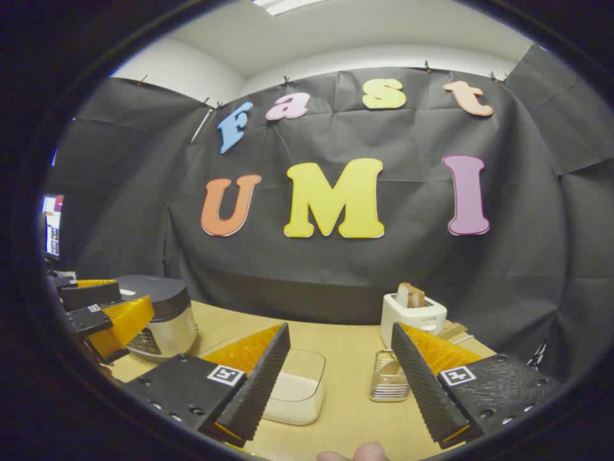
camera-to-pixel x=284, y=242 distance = 74.6 centimetres.
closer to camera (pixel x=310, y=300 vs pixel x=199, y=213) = Pixel x=310, y=300.
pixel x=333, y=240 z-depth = 69.1 centimetres.
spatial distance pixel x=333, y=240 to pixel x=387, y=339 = 40.1 centimetres.
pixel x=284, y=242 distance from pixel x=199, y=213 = 45.9 centimetres.
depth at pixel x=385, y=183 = 65.9 centimetres.
